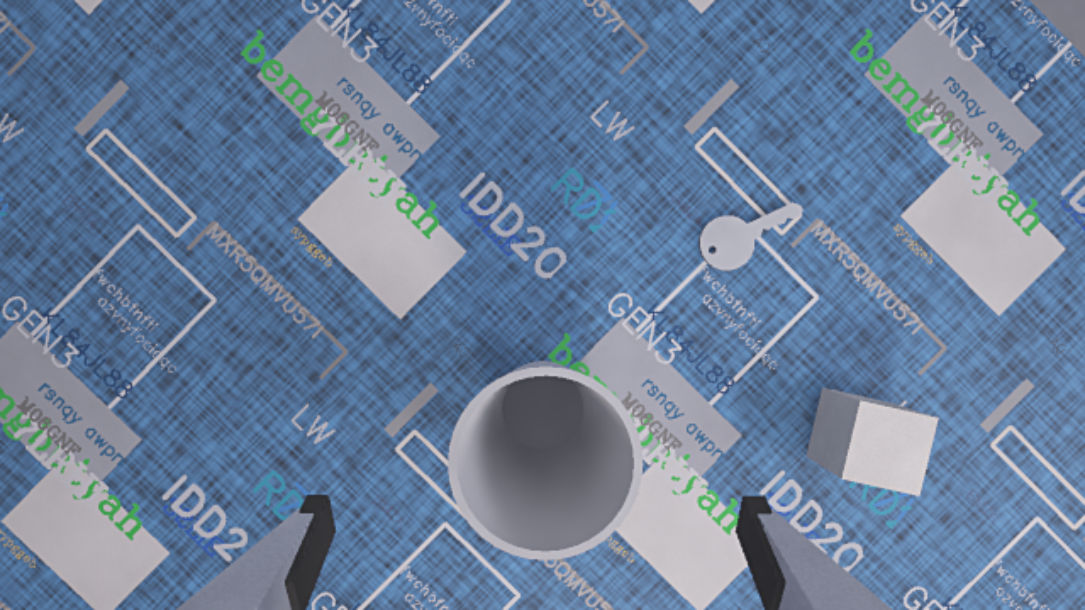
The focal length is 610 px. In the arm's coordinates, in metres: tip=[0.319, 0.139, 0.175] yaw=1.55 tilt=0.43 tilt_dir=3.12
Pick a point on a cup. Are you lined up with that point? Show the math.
Cup: at (545, 461)
Where the gripper would land: (536, 408)
Error right in the image ≈ 0.003 m
Error up in the image ≈ -0.021 m
Image right, in the arm's axes = (cos(yaw), sin(yaw)) = (cos(1.55), sin(1.55)) = (0.021, 1.000)
Image up, in the arm's axes = (-sin(yaw), cos(yaw)) = (-1.000, 0.021)
Move = error right × image right + error up × image up = 0.003 × (0.021, 1.000) + (-0.021) × (-1.000, 0.021) = (0.021, 0.003) m
New position = tip + move = (0.319, 0.139) + (0.021, 0.003) = (0.340, 0.142) m
Length of the move = √(0.021² + 0.003²) = 0.021 m
Lined up (within 0.02 m)? 0.021 ≥ 0.02, so no
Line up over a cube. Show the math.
Cube: at (872, 441)
Where the gripper would land: (536, 408)
Error right in the image ≈ 0.148 m
Error up in the image ≈ -0.008 m
Image right, in the arm's axes = (cos(yaw), sin(yaw)) = (cos(1.55), sin(1.55)) = (0.021, 1.000)
Image up, in the arm's axes = (-sin(yaw), cos(yaw)) = (-1.000, 0.021)
Move = error right × image right + error up × image up = 0.148 × (0.021, 1.000) + (-0.008) × (-1.000, 0.021) = (0.011, 0.148) m
New position = tip + move = (0.319, 0.139) + (0.011, 0.148) = (0.330, 0.287) m
Length of the move = √(0.011² + 0.148²) = 0.148 m
Lined up before the move (within 0.02 m)? 0.148 ≥ 0.02, so no
